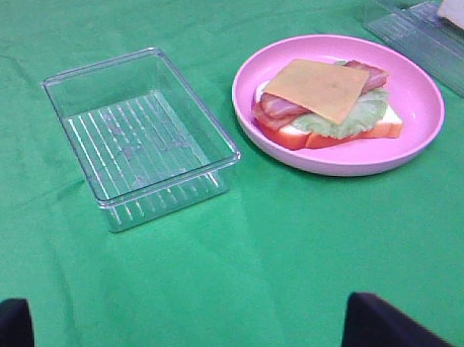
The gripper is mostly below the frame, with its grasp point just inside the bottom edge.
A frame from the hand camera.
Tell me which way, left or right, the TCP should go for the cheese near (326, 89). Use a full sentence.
Aligning the TCP with the cheese near (326, 89) requires a shift to the right.
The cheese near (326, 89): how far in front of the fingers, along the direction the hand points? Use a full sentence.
For the fingertips to be even with the cheese near (326, 89), the arm must advance 407 millimeters.
